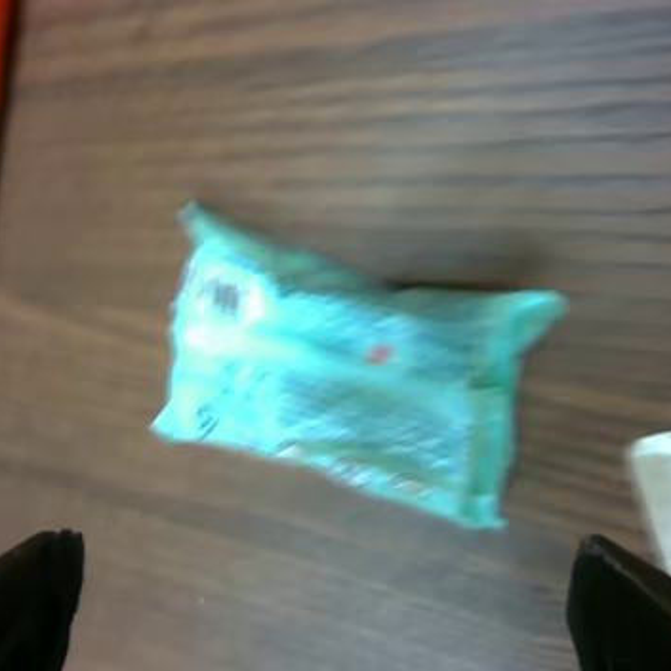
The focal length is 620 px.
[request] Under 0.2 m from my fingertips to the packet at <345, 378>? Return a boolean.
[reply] True
